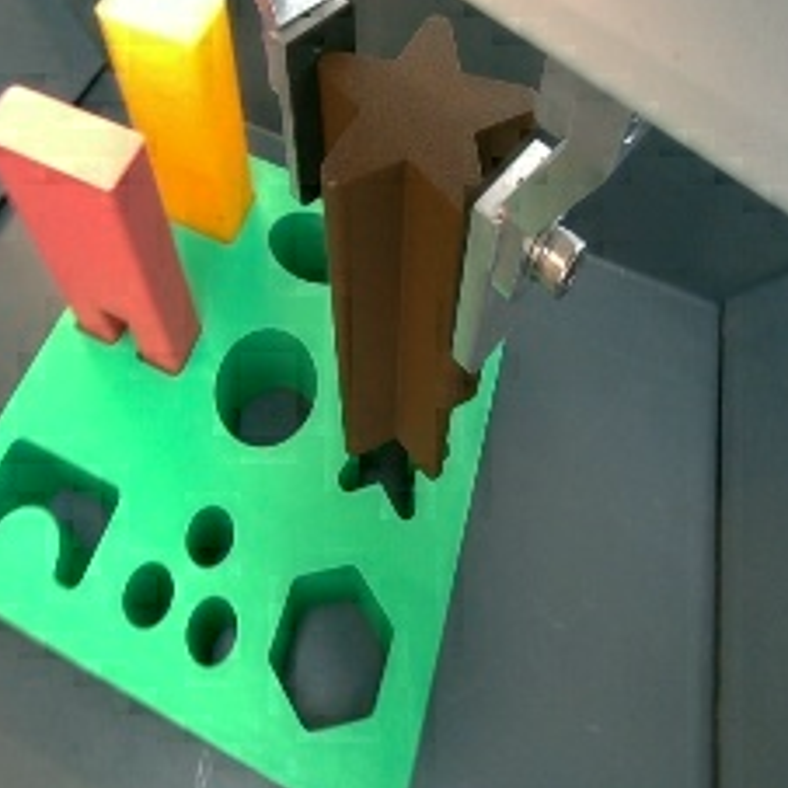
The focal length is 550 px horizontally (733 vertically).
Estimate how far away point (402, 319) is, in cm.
16.0
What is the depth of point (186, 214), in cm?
31.3
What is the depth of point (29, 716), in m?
0.26
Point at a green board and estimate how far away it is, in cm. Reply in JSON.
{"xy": [197, 611], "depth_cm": 24.0}
